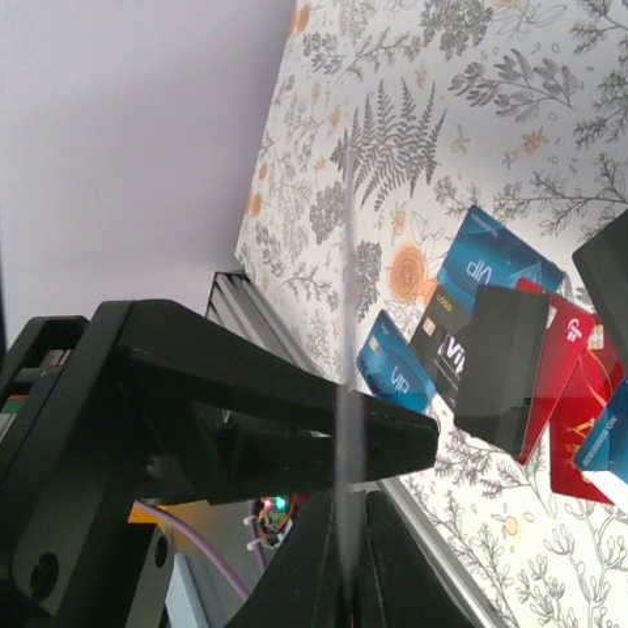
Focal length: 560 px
[request] Need to know how long the separate black card at pixel (510, 310) is before moving on. Report lengths in millimetres.
[reply] approximately 84 millimetres
